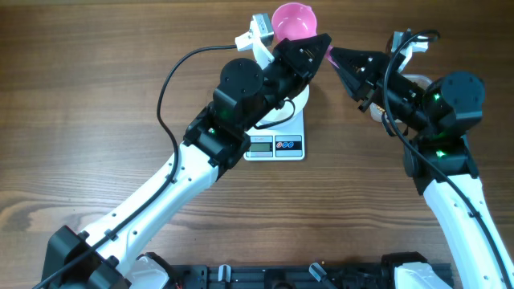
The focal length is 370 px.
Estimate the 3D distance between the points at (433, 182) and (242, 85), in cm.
29.2
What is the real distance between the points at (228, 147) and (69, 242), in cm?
22.3
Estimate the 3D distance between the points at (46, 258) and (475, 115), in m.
0.540
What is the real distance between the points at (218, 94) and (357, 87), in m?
0.228
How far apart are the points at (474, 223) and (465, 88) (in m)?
0.171
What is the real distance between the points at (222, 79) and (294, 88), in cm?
14.1
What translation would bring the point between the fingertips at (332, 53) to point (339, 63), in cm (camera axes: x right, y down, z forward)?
0.8, 2.0, -1.8
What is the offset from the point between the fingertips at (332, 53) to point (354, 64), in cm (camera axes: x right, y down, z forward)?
3.8, 1.7, 0.8
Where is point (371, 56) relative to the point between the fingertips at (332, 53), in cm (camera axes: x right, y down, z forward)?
5.5, 1.2, -2.8
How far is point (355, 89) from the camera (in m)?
0.585
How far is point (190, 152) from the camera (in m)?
0.493
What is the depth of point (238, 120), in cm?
49.8
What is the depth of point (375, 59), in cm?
56.1
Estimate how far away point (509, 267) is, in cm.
42.9
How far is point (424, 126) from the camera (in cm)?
54.5
